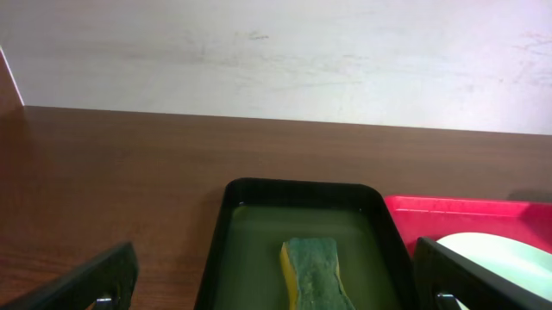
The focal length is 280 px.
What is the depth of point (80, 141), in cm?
48.5
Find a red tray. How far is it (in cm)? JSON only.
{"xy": [428, 216], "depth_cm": 36.9}
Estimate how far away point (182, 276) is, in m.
0.273
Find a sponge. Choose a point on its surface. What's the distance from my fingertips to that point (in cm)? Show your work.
Where the fingertips would meet: pixel (273, 254), depth ~ 9.5 cm
Sponge: pixel (309, 262), depth ~ 26.2 cm
Ahead = object depth - fingertip depth = 26.2 - 9.5 = 16.7 cm
Right of the fingertips ~ 3.1 cm
Down from the fingertips ~ 6.6 cm
Distance = sqrt(ahead**2 + right**2 + down**2) = sqrt(16.7**2 + 3.1**2 + 6.6**2) = 18.2 cm
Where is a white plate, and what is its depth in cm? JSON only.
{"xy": [514, 259], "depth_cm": 30.5}
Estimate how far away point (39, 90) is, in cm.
58.5
